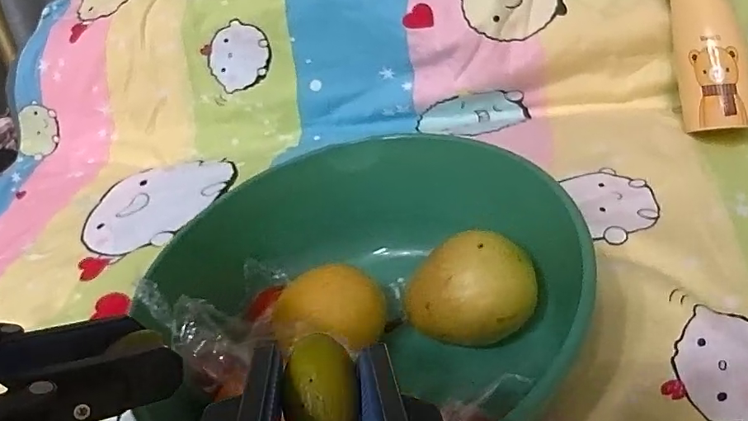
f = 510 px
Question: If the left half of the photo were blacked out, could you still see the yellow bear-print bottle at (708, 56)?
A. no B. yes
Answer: B

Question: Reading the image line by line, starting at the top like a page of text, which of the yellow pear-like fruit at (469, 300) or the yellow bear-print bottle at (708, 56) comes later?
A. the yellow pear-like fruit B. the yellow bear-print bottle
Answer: A

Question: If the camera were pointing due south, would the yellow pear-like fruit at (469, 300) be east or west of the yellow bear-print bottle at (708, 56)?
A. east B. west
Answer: A

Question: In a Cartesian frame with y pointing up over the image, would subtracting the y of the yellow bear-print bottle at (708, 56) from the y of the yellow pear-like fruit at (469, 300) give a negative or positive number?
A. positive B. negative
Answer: B

